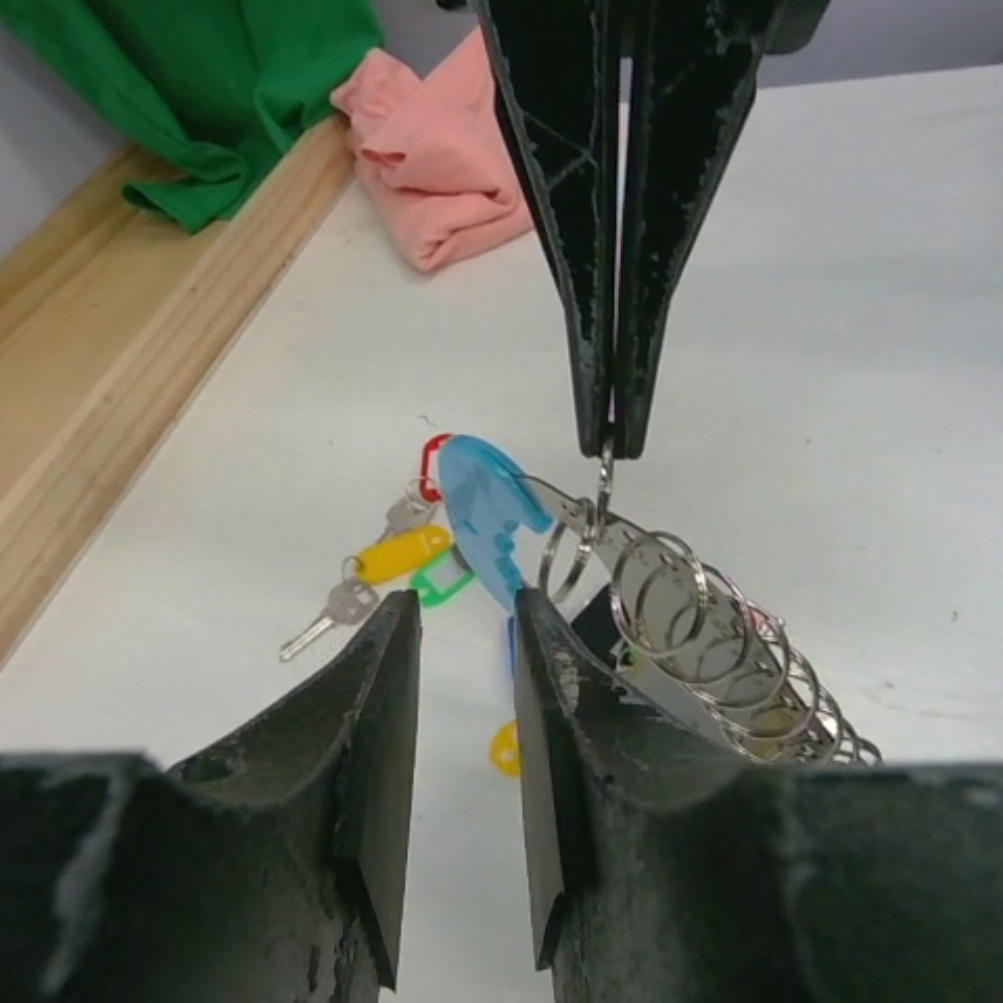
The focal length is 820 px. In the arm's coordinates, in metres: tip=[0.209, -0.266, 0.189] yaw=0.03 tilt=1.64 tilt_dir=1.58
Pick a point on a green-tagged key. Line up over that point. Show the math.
Green-tagged key: pixel (437, 579)
Spot straight below the gripper: (626, 903)
Offset right in the image ≈ -0.067 m
Offset up in the image ≈ 0.147 m
Image right, in the arm's axes = (cos(yaw), sin(yaw)) = (cos(0.03), sin(0.03)) = (1.000, 0.030)
Image up, in the arm's axes = (-sin(yaw), cos(yaw)) = (-0.030, 1.000)
Move = offset right × image right + offset up × image up = -0.067 × (1.000, 0.030) + 0.147 × (-0.030, 1.000) = (-0.071, 0.145) m
Goal = tip + move = (0.209, -0.266) + (-0.071, 0.145) = (0.138, -0.121) m
Length of the move = √((-0.071)² + 0.145²) = 0.161 m
Lined up to begin with (within 0.02 m)? 0.161 ≥ 0.02, so no
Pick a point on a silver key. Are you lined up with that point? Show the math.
Silver key: pixel (350, 604)
Spot straight below the gripper: (626, 903)
Offset right in the image ≈ -0.110 m
Offset up in the image ≈ 0.141 m
Image right, in the arm's axes = (cos(yaw), sin(yaw)) = (cos(0.03), sin(0.03)) = (1.000, 0.030)
Image up, in the arm's axes = (-sin(yaw), cos(yaw)) = (-0.030, 1.000)
Move = offset right × image right + offset up × image up = -0.110 × (1.000, 0.030) + 0.141 × (-0.030, 1.000) = (-0.114, 0.138) m
Goal = tip + move = (0.209, -0.266) + (-0.114, 0.138) = (0.095, -0.128) m
Length of the move = √((-0.114)² + 0.138²) = 0.179 m
Lined up (within 0.02 m)? 0.179 ≥ 0.02, so no
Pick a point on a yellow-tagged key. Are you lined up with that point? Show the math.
Yellow-tagged key: pixel (406, 552)
Spot straight below the gripper: (626, 903)
Offset right in the image ≈ -0.082 m
Offset up in the image ≈ 0.165 m
Image right, in the arm's axes = (cos(yaw), sin(yaw)) = (cos(0.03), sin(0.03)) = (1.000, 0.030)
Image up, in the arm's axes = (-sin(yaw), cos(yaw)) = (-0.030, 1.000)
Move = offset right × image right + offset up × image up = -0.082 × (1.000, 0.030) + 0.165 × (-0.030, 1.000) = (-0.087, 0.163) m
Goal = tip + move = (0.209, -0.266) + (-0.087, 0.163) = (0.122, -0.103) m
Length of the move = √((-0.087)² + 0.163²) = 0.185 m
Lined up (within 0.02 m)? 0.185 ≥ 0.02, so no
